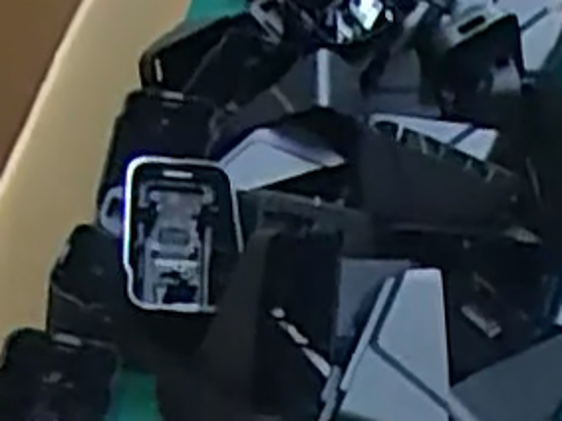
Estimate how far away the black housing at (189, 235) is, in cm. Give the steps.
Opposite edges: (181, 158), (181, 314)
Physical size: about 6.1 cm
Apparent size = 314 - 158 = 156 px
Focal length: about 1240 px
Distance from the camera = focal length * physical size / apparent size = 1240 * 6.1 / 156 = 48.5 cm
